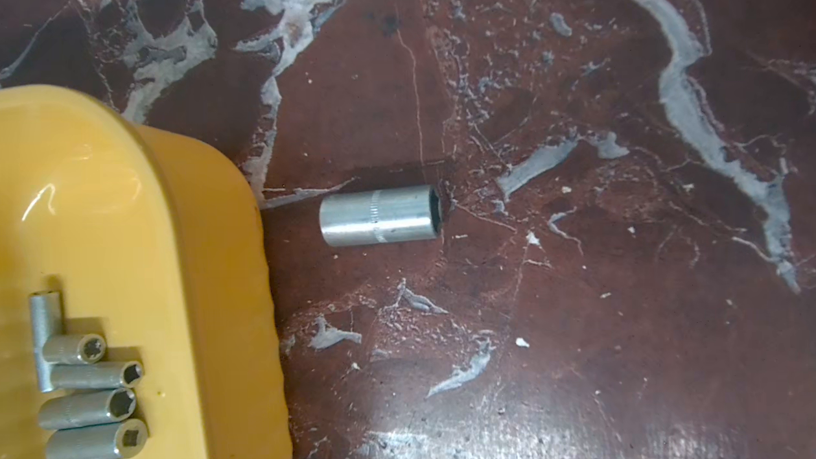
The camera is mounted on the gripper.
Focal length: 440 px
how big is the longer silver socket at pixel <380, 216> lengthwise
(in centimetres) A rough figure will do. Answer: 5 cm.
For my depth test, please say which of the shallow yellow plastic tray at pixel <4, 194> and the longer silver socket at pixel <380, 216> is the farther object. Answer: The shallow yellow plastic tray.
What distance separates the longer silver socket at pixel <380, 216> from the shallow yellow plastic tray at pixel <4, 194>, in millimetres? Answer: 204 mm.
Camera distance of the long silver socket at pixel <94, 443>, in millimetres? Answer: 213 mm.
